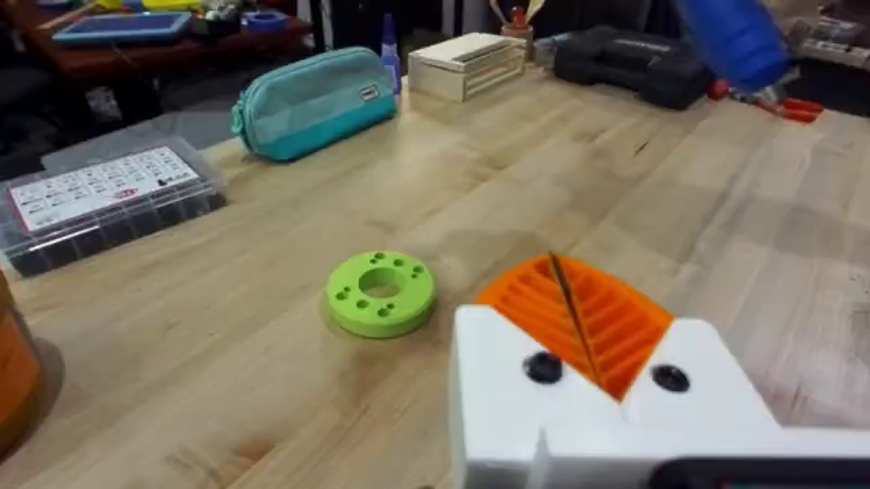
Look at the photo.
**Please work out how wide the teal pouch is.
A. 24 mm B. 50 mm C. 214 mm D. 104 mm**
D

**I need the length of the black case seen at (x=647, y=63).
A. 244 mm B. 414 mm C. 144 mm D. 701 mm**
A

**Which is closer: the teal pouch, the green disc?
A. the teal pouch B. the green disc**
B

